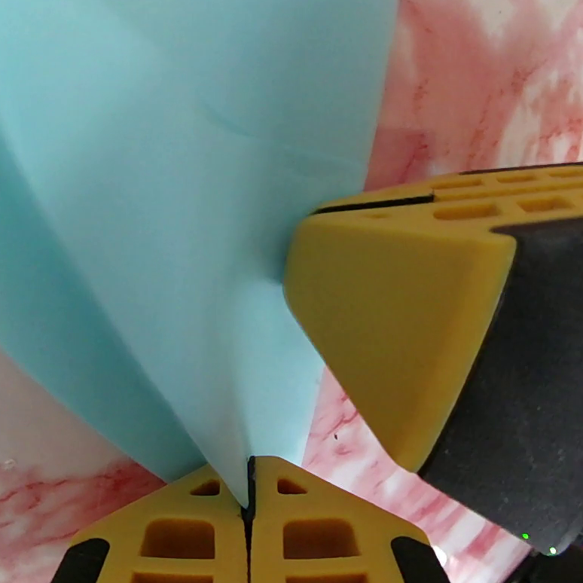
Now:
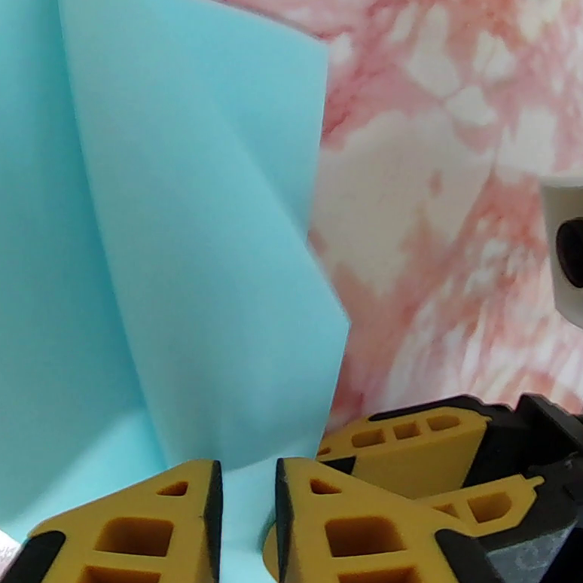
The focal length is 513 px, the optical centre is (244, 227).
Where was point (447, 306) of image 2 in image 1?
[554, 102]
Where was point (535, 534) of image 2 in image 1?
moved
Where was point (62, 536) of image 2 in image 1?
on the gripper
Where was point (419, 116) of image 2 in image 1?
out of view
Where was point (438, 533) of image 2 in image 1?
on the gripper
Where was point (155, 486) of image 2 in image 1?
on the gripper
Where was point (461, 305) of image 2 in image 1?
[566, 112]
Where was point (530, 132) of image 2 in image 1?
out of view
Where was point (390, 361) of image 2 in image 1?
[502, 129]
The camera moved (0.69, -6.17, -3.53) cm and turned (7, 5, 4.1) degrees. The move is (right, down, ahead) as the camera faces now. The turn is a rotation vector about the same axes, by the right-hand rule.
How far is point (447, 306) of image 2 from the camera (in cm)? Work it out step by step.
Same point in image 1: (554, 102)
Lens distortion: too large to triangulate
Estimated depth ≈ 18.9 cm
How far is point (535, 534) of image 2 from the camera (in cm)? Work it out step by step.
Same point in image 1: it moved, so can't triangulate
Estimated depth ≈ 7.4 cm
